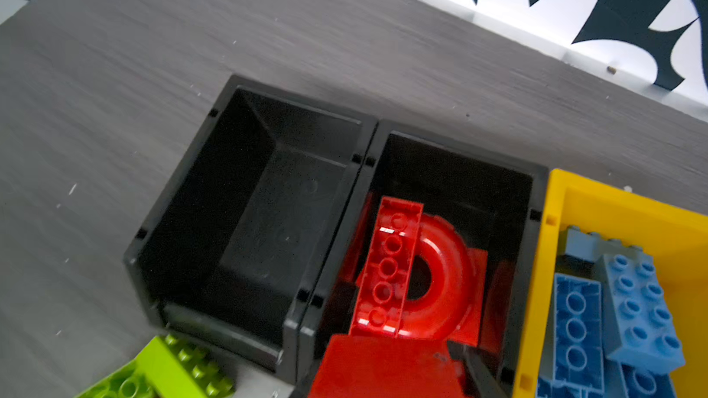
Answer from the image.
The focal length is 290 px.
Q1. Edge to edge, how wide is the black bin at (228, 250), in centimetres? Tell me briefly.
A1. Edge to edge, the black bin at (228, 250) spans 11.9 centimetres.

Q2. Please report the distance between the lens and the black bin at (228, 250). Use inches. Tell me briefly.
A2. Seen from the camera, the black bin at (228, 250) lies at a depth of 10.2 inches.

